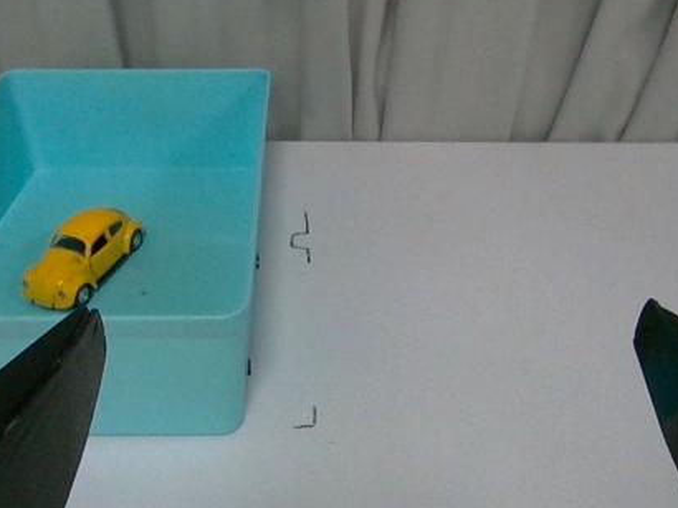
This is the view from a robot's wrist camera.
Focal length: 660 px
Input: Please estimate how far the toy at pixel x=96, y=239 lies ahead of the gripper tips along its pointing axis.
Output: around 302 millimeters
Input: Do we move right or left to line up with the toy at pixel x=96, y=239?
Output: left
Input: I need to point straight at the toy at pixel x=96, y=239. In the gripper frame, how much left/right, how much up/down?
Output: left: 152 millimeters; down: 203 millimeters
